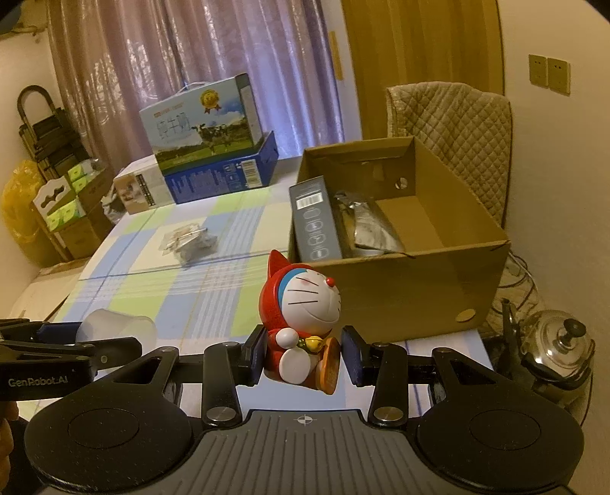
closer: point [450, 118] or point [176, 414]	Point [176, 414]
point [166, 148] → point [450, 118] length	78.8 centimeters
measured distance point [410, 260] to point [319, 103]	147.7 centimeters
point [387, 337] distance to camera	30.2 centimeters
